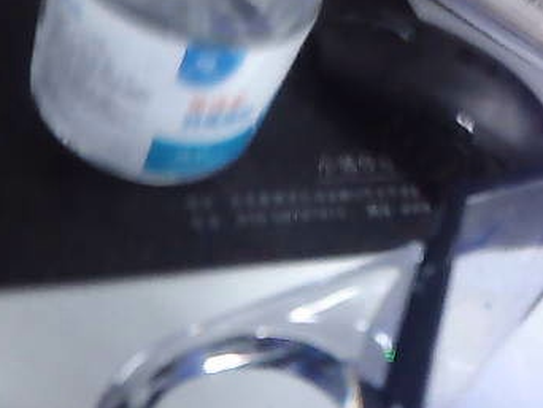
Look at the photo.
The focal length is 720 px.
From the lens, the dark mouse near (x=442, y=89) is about 282 millimeters away.
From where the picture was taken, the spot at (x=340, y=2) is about 330 millimeters away.
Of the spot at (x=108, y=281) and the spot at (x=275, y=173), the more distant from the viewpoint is the spot at (x=275, y=173).
